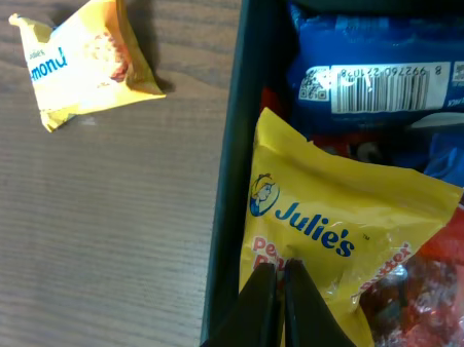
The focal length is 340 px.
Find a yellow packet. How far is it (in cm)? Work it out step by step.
Pixel: (88, 70)
Opposite edges: (31, 75), (134, 39)
Size in pixels = √((134 - 31)² + (75 - 39)²) = 109 px
Real size ≈ 5.6 cm
Depth = focal length × real size / size in pixels = 340 × 5.6 / 109 = 17.5 cm
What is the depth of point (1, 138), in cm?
20.9
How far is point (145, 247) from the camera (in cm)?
19.0
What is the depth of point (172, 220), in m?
0.19
